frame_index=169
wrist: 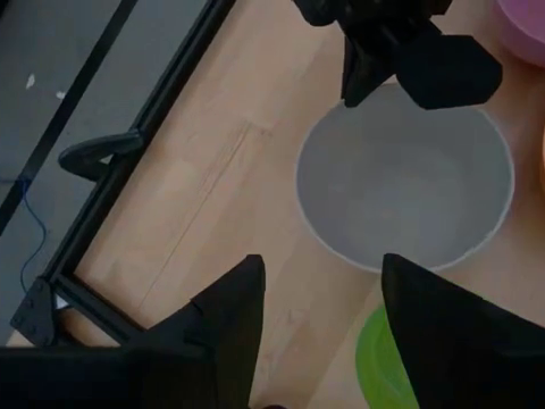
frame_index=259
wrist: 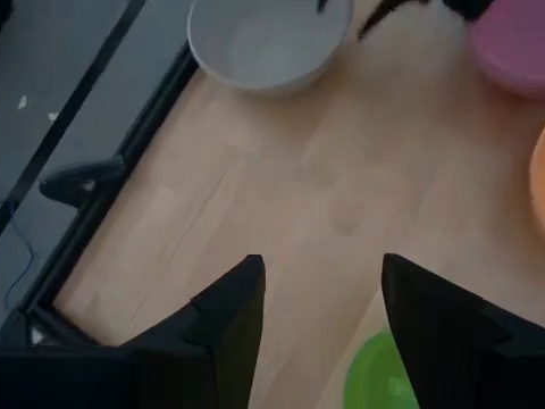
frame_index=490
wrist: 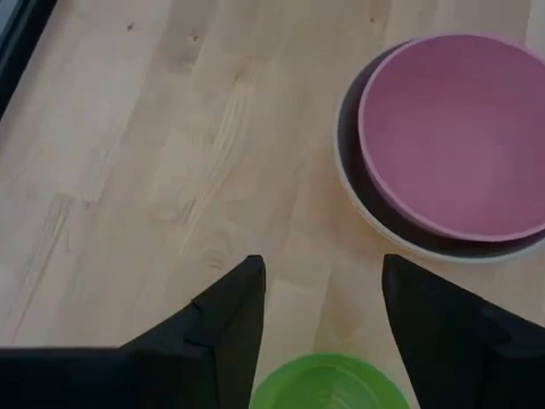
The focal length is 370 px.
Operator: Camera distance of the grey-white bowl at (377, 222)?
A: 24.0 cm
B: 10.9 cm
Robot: A: 24.0 cm
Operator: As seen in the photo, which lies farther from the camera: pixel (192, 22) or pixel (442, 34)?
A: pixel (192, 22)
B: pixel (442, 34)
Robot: A: pixel (192, 22)
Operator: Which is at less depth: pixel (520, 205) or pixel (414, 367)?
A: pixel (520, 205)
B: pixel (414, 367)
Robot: B: pixel (414, 367)
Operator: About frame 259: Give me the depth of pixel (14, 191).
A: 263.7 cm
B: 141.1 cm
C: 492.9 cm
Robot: B: 141.1 cm
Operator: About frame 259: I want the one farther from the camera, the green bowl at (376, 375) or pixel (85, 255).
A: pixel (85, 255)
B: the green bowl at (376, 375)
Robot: A: pixel (85, 255)
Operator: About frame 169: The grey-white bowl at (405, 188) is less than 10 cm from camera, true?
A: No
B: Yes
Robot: A: No
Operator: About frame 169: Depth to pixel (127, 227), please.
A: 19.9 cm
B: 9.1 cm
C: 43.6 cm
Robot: C: 43.6 cm
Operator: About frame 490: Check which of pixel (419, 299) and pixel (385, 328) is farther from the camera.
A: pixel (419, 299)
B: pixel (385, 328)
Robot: B: pixel (385, 328)
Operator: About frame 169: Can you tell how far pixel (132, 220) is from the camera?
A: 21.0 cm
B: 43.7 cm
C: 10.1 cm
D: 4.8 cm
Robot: B: 43.7 cm
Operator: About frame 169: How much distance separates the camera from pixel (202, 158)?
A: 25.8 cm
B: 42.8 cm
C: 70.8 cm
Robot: B: 42.8 cm
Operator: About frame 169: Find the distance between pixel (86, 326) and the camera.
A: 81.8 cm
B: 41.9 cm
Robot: B: 41.9 cm
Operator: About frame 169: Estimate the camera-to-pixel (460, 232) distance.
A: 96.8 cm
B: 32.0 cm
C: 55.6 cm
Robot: B: 32.0 cm
